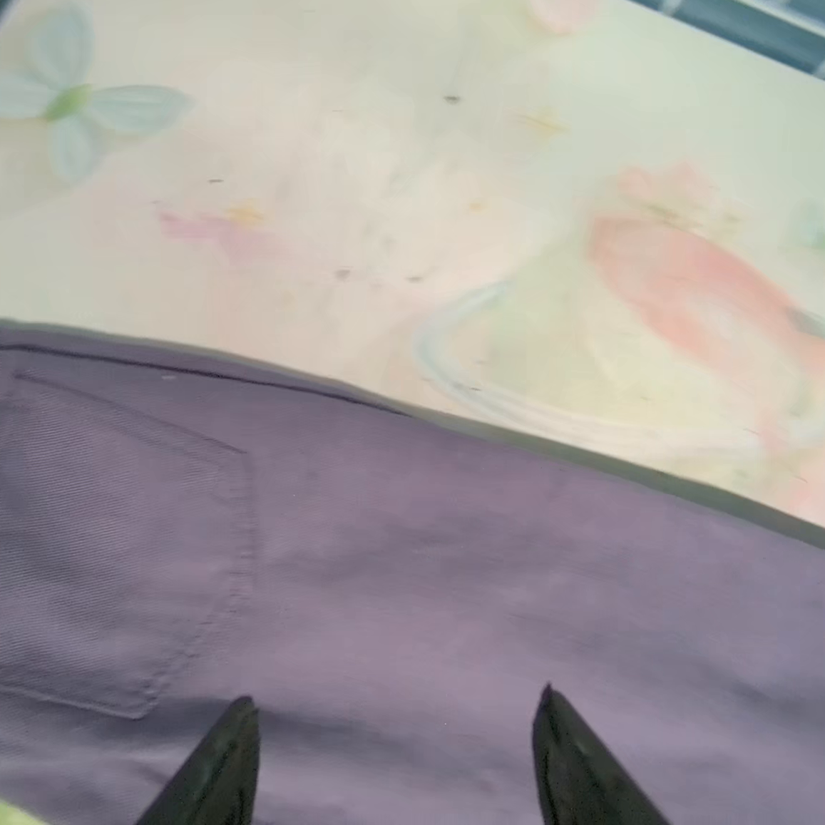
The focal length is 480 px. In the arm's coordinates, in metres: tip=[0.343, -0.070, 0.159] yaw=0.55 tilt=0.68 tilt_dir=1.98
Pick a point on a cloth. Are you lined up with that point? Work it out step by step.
Cloth: at (58, 537)
Where the gripper would land if lowered straight down: (357, 603)
Offset right in the picture ≈ -0.145 m
Offset up in the picture ≈ 0.031 m
Picture right, in the arm's axes = (cos(yaw), sin(yaw)) = (cos(0.55), sin(0.55)) = (0.853, 0.523)
Picture up, in the arm's axes = (-sin(yaw), cos(yaw)) = (-0.523, 0.853)
Move = offset right * picture right + offset up * picture up = -0.145 * (0.853, 0.523) + 0.031 * (-0.523, 0.853) = (-0.140, -0.049) m
New position = tip + move = (0.343, -0.070) + (-0.140, -0.049) = (0.203, -0.119) m
Distance to move = sqrt((-0.140)^2 + (-0.049)^2) = 0.148 m
Lined up (within 0.02 m)? 0.148 >= 0.02, so no
